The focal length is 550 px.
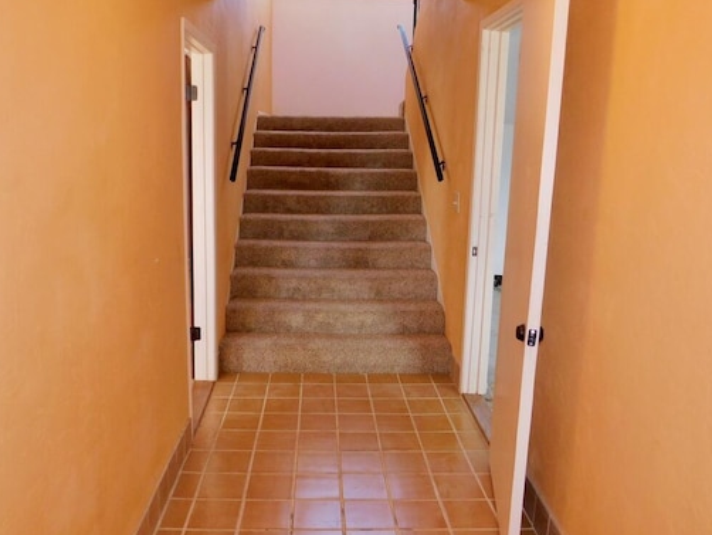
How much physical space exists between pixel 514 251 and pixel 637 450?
75 cm

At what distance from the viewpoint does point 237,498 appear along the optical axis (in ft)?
7.33

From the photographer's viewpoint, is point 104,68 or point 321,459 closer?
point 104,68

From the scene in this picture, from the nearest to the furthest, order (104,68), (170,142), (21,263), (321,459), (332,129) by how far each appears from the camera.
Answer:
(21,263) < (104,68) < (170,142) < (321,459) < (332,129)

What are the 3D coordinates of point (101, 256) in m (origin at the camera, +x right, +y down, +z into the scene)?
(-0.70, -0.03, 1.47)

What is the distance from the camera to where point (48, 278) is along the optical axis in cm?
117

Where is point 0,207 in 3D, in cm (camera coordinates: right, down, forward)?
(-66, -11, 97)

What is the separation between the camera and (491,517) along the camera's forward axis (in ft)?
7.23

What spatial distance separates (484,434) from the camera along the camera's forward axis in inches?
110

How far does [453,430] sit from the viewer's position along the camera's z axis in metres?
2.84

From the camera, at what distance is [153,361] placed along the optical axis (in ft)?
6.61

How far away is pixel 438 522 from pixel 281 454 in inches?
31.0

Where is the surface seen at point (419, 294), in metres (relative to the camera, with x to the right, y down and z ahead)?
(0.43, 0.18, 3.84)

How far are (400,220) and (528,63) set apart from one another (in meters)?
2.34

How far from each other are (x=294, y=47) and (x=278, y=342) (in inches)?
152

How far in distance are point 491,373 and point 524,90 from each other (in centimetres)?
210

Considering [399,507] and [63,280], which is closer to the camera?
[63,280]

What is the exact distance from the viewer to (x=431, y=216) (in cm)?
404

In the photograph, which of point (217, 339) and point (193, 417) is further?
point (217, 339)

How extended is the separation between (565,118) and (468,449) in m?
1.59

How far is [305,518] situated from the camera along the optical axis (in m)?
2.13

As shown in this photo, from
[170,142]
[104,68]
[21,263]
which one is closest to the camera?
[21,263]

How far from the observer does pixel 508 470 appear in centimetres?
196
